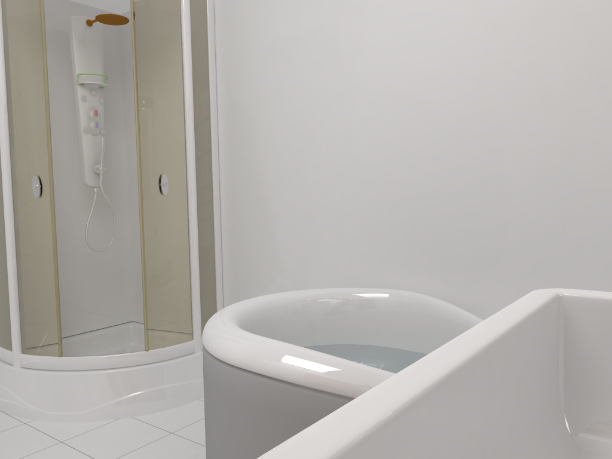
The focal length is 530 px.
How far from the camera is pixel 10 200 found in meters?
2.55

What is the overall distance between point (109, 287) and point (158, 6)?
174 cm

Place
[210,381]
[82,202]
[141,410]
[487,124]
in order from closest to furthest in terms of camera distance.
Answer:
[210,381] → [487,124] → [141,410] → [82,202]

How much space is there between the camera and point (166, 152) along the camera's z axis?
8.62 ft

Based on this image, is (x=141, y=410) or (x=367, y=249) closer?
(x=367, y=249)

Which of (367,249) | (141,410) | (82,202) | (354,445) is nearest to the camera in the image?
(354,445)

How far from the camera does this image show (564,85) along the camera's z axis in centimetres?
187

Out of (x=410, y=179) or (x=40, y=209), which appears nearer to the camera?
(x=410, y=179)

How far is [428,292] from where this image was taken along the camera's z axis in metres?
2.24

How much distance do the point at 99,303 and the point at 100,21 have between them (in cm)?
166

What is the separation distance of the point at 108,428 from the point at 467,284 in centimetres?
174

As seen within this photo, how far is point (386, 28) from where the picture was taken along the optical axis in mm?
2273

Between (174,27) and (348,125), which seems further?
(174,27)

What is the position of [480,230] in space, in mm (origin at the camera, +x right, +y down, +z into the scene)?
(687, 6, 2089)

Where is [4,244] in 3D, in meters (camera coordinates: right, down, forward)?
(-1.49, 0.07, 2.62)

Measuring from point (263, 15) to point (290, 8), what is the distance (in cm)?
17

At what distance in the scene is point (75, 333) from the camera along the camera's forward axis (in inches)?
126

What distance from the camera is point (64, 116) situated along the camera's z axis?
3109 mm

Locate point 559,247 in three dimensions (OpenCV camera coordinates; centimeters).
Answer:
(92, 7, 192)

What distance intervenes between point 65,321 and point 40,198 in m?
0.96

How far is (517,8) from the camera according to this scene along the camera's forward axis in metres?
1.95

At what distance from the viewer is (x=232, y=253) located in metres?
2.93

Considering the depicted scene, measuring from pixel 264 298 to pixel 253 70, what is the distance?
128cm
